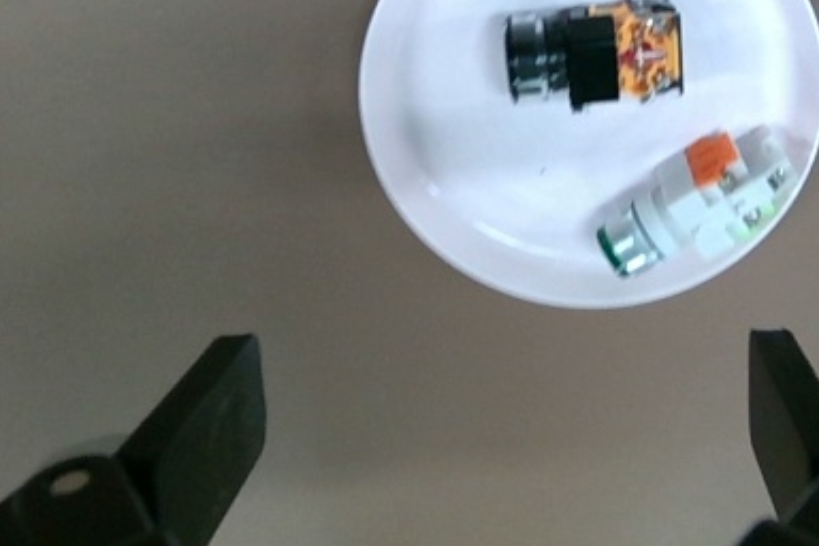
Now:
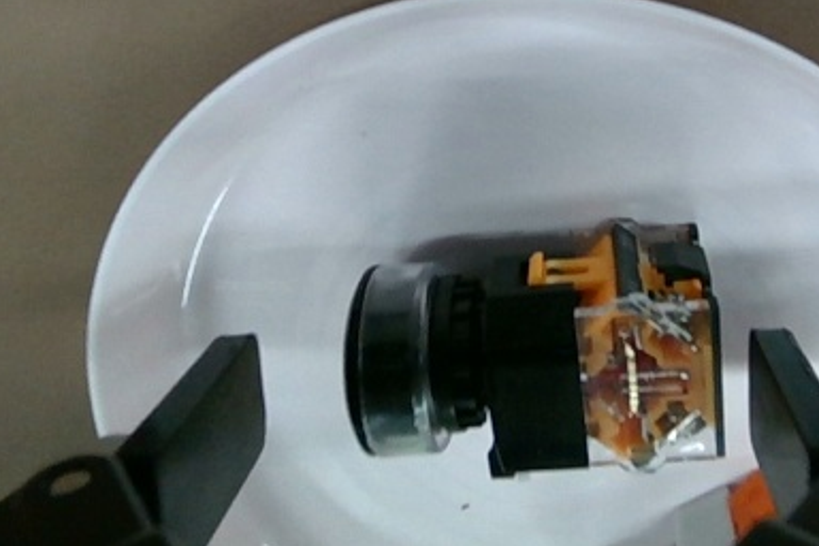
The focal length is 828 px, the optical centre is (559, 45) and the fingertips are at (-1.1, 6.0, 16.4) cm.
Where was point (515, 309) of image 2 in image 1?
[583, 24]
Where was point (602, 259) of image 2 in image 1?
[623, 7]
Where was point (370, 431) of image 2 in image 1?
[518, 80]
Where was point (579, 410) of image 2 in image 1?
[615, 72]
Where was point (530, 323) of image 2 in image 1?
[591, 29]
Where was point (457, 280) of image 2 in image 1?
[554, 18]
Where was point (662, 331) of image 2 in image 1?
[654, 29]
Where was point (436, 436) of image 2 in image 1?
[547, 90]
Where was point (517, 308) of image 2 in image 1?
[584, 24]
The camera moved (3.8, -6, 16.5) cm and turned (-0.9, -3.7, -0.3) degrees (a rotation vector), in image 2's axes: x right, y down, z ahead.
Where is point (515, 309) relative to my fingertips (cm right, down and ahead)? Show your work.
Match in image 1: (583, 24)
Lens distortion: small
Corrected for the turn = (583, 24) rotated by (0.9, 3.7, 0.3) degrees = (637, 11)
Shift in y = 11 - 309 = -298 px
Pixels from centre = 11 - 45 = -34 px
Depth = (focal length * move down - pixels from centre * move ahead) / shift = (828 * (-6) - (-34) * 16.5) / (-298) = (-4968 - (-561)) / (-298) = -4407 / (-298) = 14.8 cm
Right of the camera = (x - centre x) * depth / focal length = (515 - 559) * 14.8 / 828 = -0.8 cm
Down from the camera = (y - centre y) * depth / focal length = (309 - 45) * 14.8 / 828 = 4.7 cm
From the fingertips = (right, down, depth) - fingertips = (-0.8, 4.7, 14.8) - (-1.1, 6.0, 16.4) = (0.3, -1.3, -1.6) cm
Between the fingers? maybe
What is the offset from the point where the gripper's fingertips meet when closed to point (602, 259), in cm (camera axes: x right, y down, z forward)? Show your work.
Match in image 1: (623, 7)
Lens distortion: small
Corrected for the turn = (623, 7) rotated by (0.9, 3.7, 0.3) degrees = (677, -6)
Shift in y = -6 - 259 = -265 px
Pixels from centre = -6 - 45 = -51 px
Depth = (focal length * move down - pixels from centre * move ahead) / shift = (828 * (-6) - (-51) * 16.5) / (-265) = (-4968 - (-841.5)) / (-265) = -4126.5 / (-265) = 15.6 cm
Right of the camera = (x - centre x) * depth / focal length = (602 - 559) * 15.6 / 828 = 0.8 cm
Down from the camera = (y - centre y) * depth / focal length = (259 - 45) * 15.6 / 828 = 4.0 cm
From the fingertips = (right, down, depth) - fingertips = (0.8, 4.0, 15.6) - (-1.1, 6.0, 16.4) = (1.9, -2.0, -0.8) cm
Between the fingers? no
